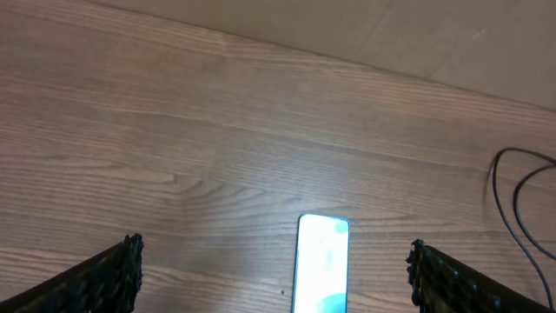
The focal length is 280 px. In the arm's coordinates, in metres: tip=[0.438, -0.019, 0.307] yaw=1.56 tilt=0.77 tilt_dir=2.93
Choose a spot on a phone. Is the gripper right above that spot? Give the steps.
Phone: pixel (323, 231)
Going straight down, the gripper lands at: (234, 246)
Offset right in the image ≈ 0.124 m
Offset up in the image ≈ 0.021 m
Image right, in the arm's axes = (cos(yaw), sin(yaw)) = (cos(1.56), sin(1.56)) = (0.011, 1.000)
Image up, in the arm's axes = (-sin(yaw), cos(yaw)) = (-1.000, 0.011)
Move = offset right × image right + offset up × image up = 0.124 × (0.011, 1.000) + 0.021 × (-1.000, 0.011) = (-0.020, 0.124) m
Goal = tip + move = (0.438, -0.019) + (-0.020, 0.124) = (0.418, 0.105) m
Length of the move = √((-0.020)² + 0.124²) = 0.126 m
Lined up (within 0.02 m)? 0.126 ≥ 0.02, so no
